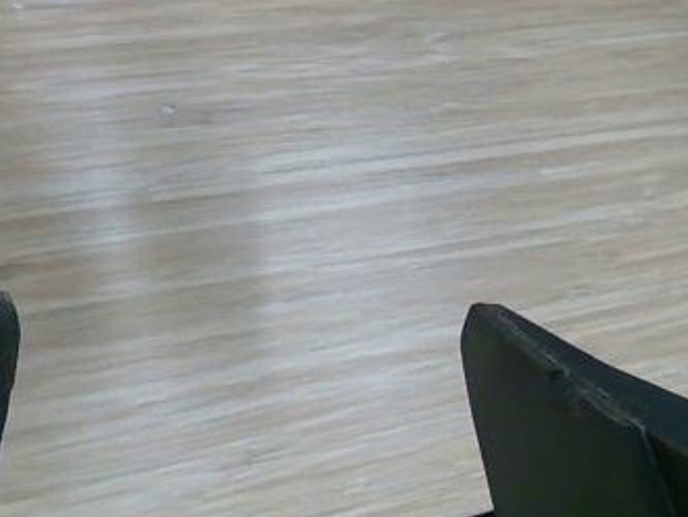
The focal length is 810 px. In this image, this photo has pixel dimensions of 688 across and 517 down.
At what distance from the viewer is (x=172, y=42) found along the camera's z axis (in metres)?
0.244

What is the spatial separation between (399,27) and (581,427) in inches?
7.69

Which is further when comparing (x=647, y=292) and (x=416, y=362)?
(x=647, y=292)

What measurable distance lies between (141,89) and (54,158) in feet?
0.110

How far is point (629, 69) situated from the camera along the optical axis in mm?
309

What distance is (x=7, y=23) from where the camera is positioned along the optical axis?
0.739 feet

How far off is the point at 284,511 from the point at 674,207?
0.611ft

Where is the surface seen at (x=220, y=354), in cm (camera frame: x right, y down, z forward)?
(-4.0, 3.1, 25.9)

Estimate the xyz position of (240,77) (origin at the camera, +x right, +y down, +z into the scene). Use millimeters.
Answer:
(-33, -57, 253)

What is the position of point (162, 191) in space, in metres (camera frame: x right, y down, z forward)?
(-0.057, -0.021, 0.247)

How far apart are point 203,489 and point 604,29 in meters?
0.216

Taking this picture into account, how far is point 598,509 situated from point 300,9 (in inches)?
7.80

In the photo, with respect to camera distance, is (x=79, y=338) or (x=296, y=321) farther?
(x=296, y=321)

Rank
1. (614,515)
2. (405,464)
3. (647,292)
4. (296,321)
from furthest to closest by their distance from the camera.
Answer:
(647,292) → (405,464) → (296,321) → (614,515)

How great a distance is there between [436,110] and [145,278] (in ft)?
0.373

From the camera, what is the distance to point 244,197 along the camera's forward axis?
0.258 meters

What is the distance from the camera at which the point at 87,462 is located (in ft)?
0.808

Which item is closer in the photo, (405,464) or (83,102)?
(83,102)

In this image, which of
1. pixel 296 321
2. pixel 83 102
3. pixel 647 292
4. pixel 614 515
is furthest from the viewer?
pixel 647 292

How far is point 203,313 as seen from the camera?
256mm

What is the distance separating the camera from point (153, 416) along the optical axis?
0.253 meters

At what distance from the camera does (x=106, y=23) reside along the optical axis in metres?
0.236

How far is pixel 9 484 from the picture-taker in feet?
0.780
